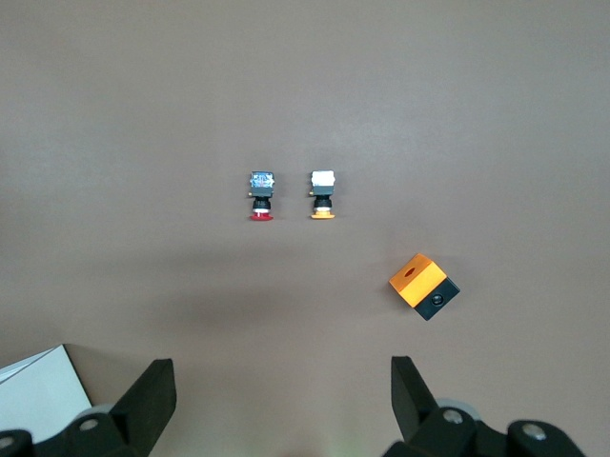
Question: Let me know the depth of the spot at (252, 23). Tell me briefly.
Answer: I'd say 58.2 cm.

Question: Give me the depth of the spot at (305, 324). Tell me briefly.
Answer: 64.9 cm or so.

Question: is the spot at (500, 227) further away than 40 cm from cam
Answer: yes

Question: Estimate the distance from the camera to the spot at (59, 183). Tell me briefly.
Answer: Around 61.6 cm.

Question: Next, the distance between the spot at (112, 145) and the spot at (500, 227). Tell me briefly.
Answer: About 66.7 cm, straight-line.

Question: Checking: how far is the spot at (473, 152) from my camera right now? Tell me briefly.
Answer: The spot at (473, 152) sits about 60.9 cm away.

